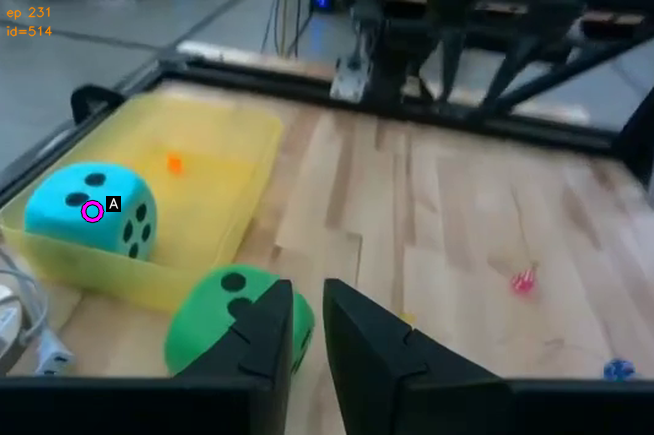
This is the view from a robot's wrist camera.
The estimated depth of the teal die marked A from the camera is 300mm.
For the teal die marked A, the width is 99mm.
